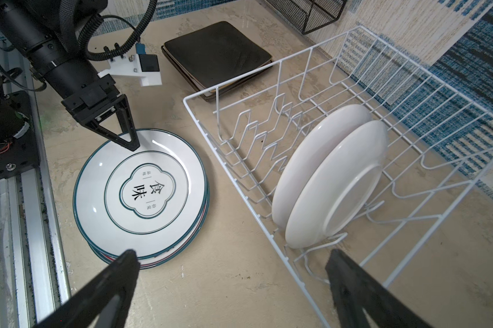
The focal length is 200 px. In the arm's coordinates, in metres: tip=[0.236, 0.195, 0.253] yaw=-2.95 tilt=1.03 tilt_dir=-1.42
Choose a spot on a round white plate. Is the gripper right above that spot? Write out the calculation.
Round white plate: at (351, 116)
Going straight down, the gripper lands at: (218, 277)
Offset right in the picture ≈ 0.143 m
Offset up in the picture ≈ 0.144 m
Picture right, in the arm's axes = (cos(yaw), sin(yaw)) = (cos(-2.95), sin(-2.95)) = (-0.982, -0.190)
Picture up, in the arm's axes = (-sin(yaw), cos(yaw)) = (0.190, -0.982)
Move = offset right × picture right + offset up × picture up = 0.143 × (-0.982, -0.190) + 0.144 × (0.190, -0.982) = (-0.113, -0.169) m
Target = tip + move = (0.236, 0.195) + (-0.113, -0.169) = (0.123, 0.026) m
Distance to move = √((-0.113)² + (-0.169)²) = 0.203 m
Lined up (within 0.02 m)? 0.203 ≥ 0.02, so no
